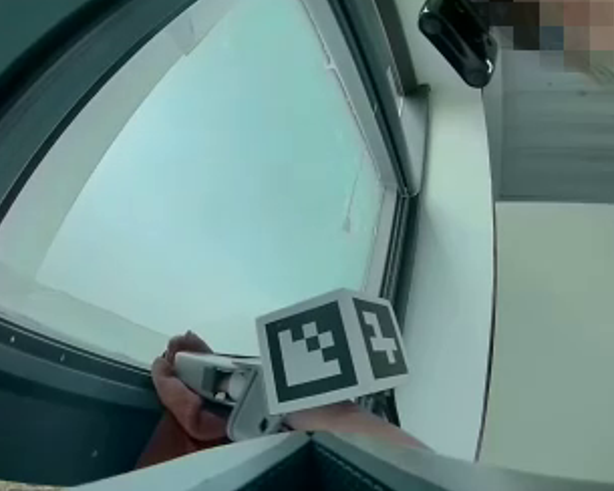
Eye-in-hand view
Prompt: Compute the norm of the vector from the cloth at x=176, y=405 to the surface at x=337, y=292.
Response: 15.6 cm.

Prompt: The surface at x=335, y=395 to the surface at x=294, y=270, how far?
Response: 40.5 cm.

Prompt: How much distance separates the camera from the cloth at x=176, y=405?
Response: 20.6 cm.

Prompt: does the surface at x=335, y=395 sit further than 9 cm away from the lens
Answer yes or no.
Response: Yes.

